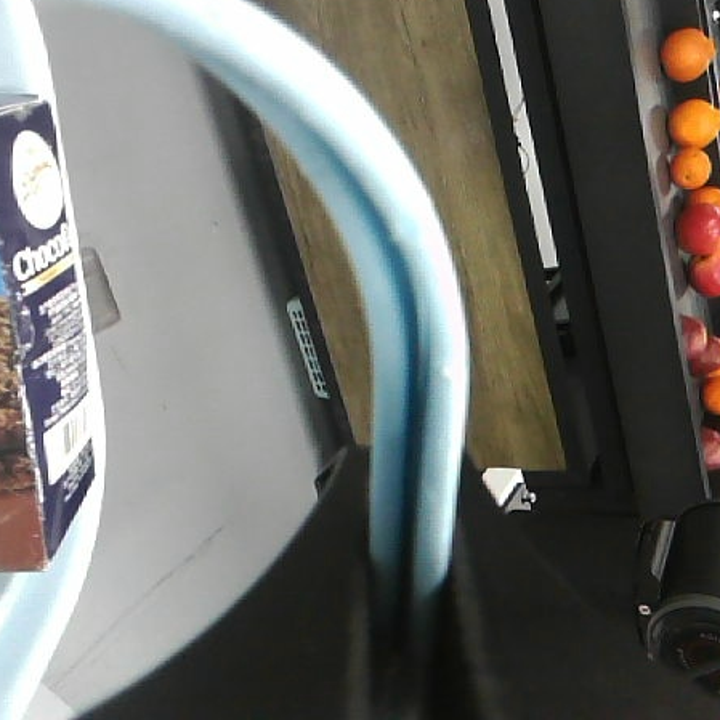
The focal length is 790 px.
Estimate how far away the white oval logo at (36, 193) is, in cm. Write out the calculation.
Physical span: about 2.3 cm
Edge pixels: (36, 133), (36, 226)
Span in the image = 226 - 133 = 93 px
Distance = focal length * physical span / span in the image = 790 * 2.3 / 93 = 19.5 cm
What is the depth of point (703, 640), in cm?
38.0
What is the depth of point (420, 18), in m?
1.172
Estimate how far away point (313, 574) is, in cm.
7.7
